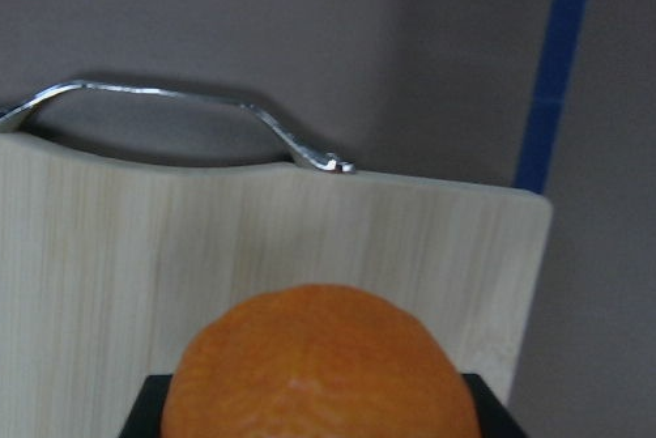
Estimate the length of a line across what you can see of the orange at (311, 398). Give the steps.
Actual size ≈ 6.4 cm
Edges: (167, 398), (471, 398)
Size in pixels = 471 − 167 = 304 px
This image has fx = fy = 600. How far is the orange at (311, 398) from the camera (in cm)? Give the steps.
Depth = focal length × actual size / size in pixels = 600 × 6.4 / 304 = 12.6 cm
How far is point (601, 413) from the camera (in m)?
0.226
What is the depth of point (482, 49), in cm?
19.8
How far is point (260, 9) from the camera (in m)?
0.196
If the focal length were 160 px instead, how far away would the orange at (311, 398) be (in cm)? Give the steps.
Depth = focal length × actual size / size in pixels = 160 × 6.4 / 304 = 3.4 cm
